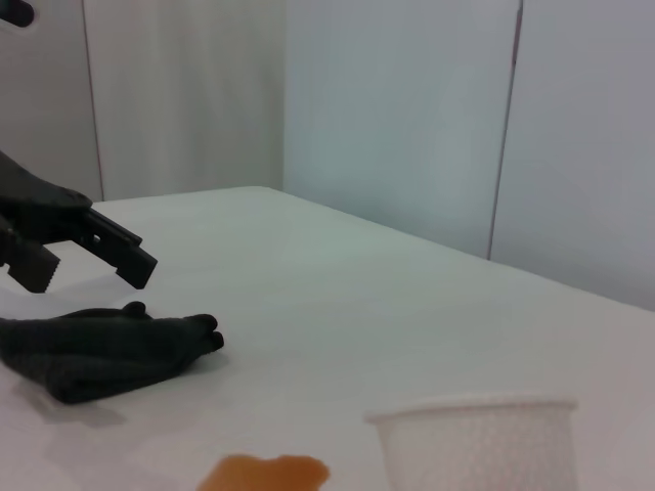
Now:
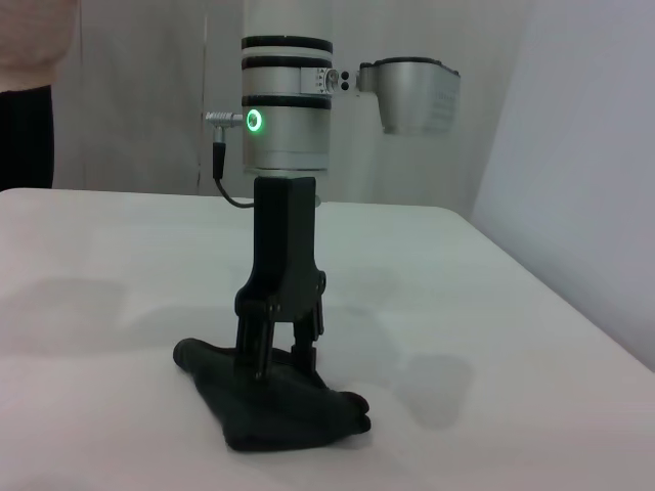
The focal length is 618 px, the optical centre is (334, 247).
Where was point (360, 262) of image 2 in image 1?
[179, 239]
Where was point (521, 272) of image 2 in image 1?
[342, 218]
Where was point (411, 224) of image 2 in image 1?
[226, 204]
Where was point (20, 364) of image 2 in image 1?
out of view
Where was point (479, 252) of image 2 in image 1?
[299, 212]
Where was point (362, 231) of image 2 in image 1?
[175, 217]
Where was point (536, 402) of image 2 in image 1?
[384, 301]
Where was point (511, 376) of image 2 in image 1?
[355, 289]
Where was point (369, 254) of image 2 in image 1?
[187, 232]
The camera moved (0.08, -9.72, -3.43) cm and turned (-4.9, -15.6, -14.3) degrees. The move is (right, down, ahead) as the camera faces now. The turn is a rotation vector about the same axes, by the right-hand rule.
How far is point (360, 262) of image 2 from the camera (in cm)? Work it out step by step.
In image 1: (179, 239)
Lens distortion: small
Without the rotation = (179, 239) rotated by (4.9, 15.6, 14.3) degrees = (361, 171)
Shift in y = 171 - 262 = -91 px
Pixels from centre = 171 - 247 = -76 px
Depth = (focal length × move down - pixels from centre × move ahead) / shift = (618 × (-9.72) - (-76) × (-3.43)) / (-91) = (-6006.96 - 260.68) / (-91) = -6267.64 / (-91) = 68.9 cm
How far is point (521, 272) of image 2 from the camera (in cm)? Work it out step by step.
In image 1: (342, 218)
Lens distortion: small
Without the rotation = (342, 218) rotated by (4.9, 15.6, 14.3) degrees = (529, 187)
Shift in y = 187 - 272 = -85 px
Pixels from centre = 187 - 247 = -60 px
Depth = (focal length × move down - pixels from centre × move ahead) / shift = (618 × (-9.72) - (-60) × (-3.43)) / (-85) = (-6006.96 - 205.8) / (-85) = -6212.76 / (-85) = 73.1 cm
